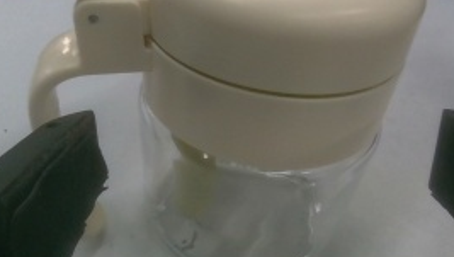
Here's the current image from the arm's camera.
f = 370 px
front-most of pixel (143,171), pixel (101,1) = pixel (101,1)
pixel (116,45) depth from viewpoint = 9.4 cm
depth to pixel (441,17) = 38.4 cm
pixel (99,31) z-depth = 9.1 cm
